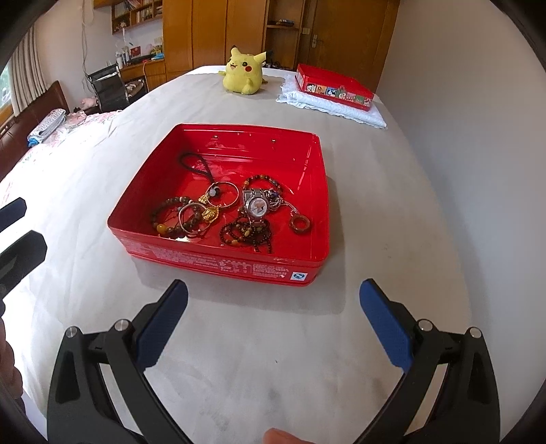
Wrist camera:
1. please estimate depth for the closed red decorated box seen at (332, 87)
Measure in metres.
0.533 m
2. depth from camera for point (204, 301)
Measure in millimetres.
214 mm
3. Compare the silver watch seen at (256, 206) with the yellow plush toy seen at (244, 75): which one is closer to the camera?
The silver watch
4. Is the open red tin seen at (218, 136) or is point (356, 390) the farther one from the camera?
The open red tin seen at (218, 136)
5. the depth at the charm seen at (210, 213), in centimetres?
27.4 cm
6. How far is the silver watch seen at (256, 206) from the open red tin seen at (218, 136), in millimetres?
167 mm
